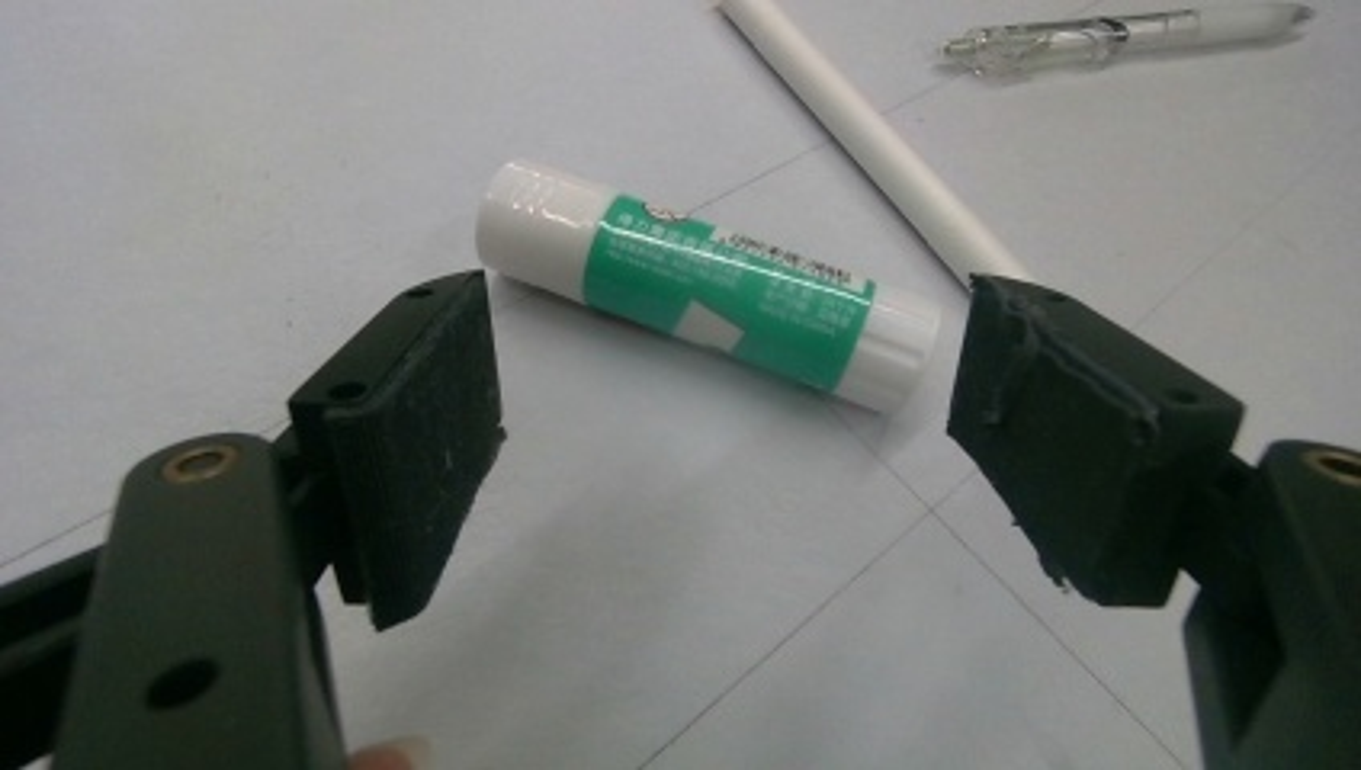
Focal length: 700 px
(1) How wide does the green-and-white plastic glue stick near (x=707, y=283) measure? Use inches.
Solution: Around 1 in
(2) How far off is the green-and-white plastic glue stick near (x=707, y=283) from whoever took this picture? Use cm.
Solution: Around 14 cm
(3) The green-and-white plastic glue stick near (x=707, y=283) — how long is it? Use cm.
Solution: Around 10 cm
